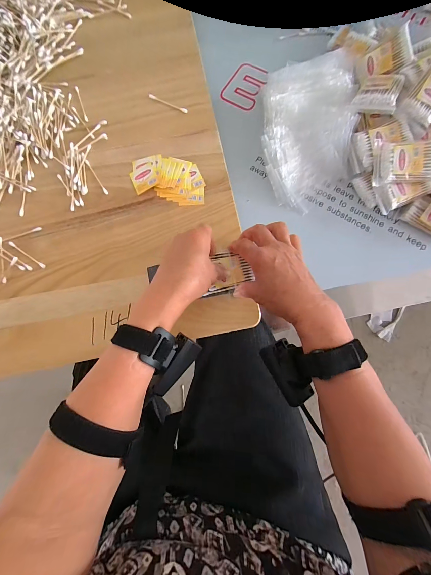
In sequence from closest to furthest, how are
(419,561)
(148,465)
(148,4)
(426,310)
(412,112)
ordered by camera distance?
(419,561) < (148,465) < (412,112) < (148,4) < (426,310)

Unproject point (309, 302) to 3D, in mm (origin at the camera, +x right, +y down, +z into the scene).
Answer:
(97, 15, 264)

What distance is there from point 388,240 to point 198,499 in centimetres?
45.4

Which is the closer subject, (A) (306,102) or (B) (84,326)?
(B) (84,326)

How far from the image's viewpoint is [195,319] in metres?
0.360

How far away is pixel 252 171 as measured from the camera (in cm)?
45.4

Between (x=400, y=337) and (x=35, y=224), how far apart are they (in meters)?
1.025

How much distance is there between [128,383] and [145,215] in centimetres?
25.4

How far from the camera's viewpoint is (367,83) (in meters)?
0.400

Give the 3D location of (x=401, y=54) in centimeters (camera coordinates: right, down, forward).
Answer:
(28.6, -35.8, 39.3)

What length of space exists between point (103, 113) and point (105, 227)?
19.7 centimetres

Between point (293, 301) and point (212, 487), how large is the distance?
0.249 m

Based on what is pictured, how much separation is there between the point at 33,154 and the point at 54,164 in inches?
1.38

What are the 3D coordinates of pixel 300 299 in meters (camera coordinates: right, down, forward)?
(0.088, 0.012, 0.265)

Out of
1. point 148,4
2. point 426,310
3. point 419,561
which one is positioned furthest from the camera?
point 426,310

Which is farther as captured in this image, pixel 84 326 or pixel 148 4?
pixel 148 4

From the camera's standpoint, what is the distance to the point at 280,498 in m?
0.288

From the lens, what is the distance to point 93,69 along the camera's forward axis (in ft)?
1.444

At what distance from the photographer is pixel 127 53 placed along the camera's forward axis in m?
0.439

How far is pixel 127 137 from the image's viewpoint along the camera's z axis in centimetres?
41.2

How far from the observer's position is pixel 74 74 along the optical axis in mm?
436

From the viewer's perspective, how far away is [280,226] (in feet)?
1.062
